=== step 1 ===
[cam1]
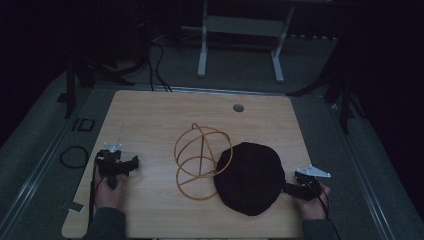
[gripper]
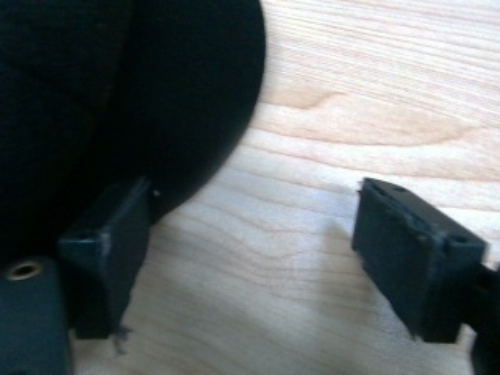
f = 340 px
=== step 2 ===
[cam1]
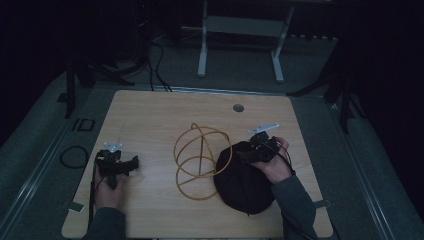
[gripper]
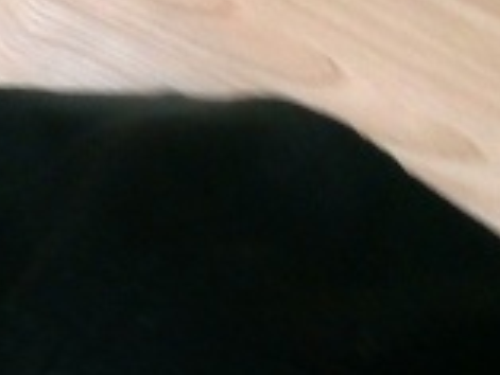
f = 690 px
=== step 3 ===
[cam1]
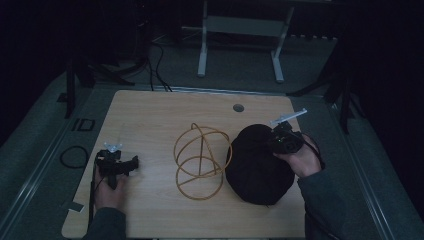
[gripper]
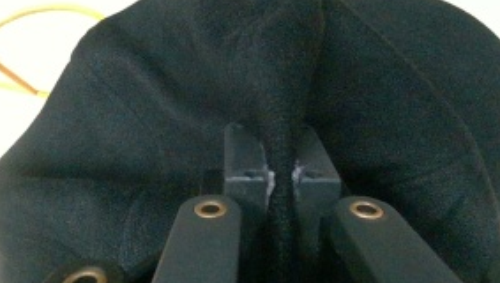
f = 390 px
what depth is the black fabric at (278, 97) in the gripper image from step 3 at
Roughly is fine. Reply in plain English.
The black fabric at (278, 97) in the gripper image from step 3 sits 0.10 m from the camera.
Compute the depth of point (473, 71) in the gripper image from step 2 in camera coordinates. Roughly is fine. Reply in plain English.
In camera coordinates, point (473, 71) in the gripper image from step 2 has a depth of 0.24 m.
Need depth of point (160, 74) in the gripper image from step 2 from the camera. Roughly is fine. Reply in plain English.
The range from the camera to point (160, 74) in the gripper image from step 2 is 0.22 m.
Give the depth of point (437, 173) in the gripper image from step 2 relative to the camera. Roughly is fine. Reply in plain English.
Point (437, 173) in the gripper image from step 2 lies at roughly 0.22 m from the camera.
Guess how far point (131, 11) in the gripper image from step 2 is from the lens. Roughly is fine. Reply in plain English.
The image puts point (131, 11) in the gripper image from step 2 at a depth of 0.23 m.
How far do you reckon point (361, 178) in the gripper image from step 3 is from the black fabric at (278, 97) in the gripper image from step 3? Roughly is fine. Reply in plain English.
The direct distance between point (361, 178) in the gripper image from step 3 and the black fabric at (278, 97) in the gripper image from step 3 works out to 0.05 m.
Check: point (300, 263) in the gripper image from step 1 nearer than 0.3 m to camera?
Yes
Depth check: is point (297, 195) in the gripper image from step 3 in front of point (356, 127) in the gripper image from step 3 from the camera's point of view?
Yes
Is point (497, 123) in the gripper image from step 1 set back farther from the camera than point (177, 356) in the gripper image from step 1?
Yes
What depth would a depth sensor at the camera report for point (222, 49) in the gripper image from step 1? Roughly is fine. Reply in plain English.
The camera depth at point (222, 49) in the gripper image from step 1 is 0.14 m.
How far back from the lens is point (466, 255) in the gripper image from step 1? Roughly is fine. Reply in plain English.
Along the camera's viewing axis, point (466, 255) in the gripper image from step 1 is 0.07 m out.
